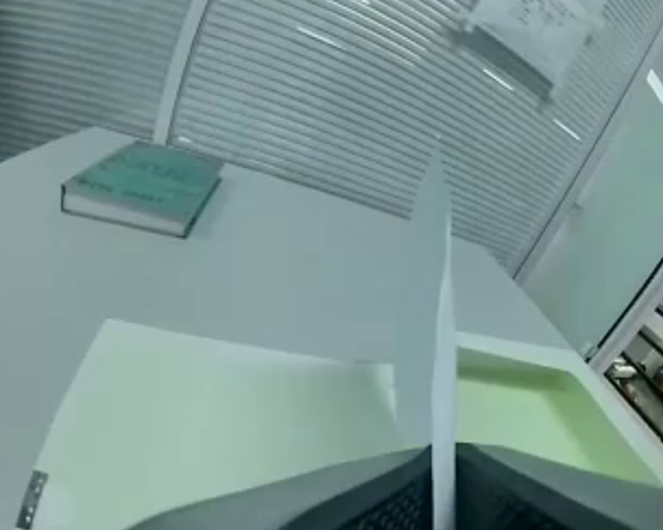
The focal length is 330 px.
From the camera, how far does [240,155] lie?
0.80m

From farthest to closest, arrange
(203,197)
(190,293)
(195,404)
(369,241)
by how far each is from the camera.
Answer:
(369,241), (203,197), (190,293), (195,404)

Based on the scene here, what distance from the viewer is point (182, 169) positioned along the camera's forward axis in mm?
597

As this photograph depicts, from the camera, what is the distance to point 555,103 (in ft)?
2.44

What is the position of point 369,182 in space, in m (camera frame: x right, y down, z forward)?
(0.092, -0.216, 0.854)

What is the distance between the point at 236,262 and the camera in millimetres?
446

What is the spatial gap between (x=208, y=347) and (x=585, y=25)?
110.6 centimetres

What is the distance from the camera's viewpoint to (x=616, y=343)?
4.222ft

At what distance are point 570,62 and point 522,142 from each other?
27.6cm

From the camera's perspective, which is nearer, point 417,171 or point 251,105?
point 251,105

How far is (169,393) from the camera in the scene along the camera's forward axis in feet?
0.84

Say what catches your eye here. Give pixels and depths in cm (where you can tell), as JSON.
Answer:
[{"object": "folder", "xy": [197, 406], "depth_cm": 25.4}, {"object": "sheet", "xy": [439, 365]}]

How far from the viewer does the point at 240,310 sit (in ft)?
1.21

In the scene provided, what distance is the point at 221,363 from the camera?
11.76 inches

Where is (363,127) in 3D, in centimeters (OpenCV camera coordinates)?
(6.3, -33.4, 78.6)

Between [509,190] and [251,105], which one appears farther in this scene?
[509,190]

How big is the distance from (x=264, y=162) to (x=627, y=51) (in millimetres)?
1111

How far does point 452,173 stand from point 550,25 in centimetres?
49.1
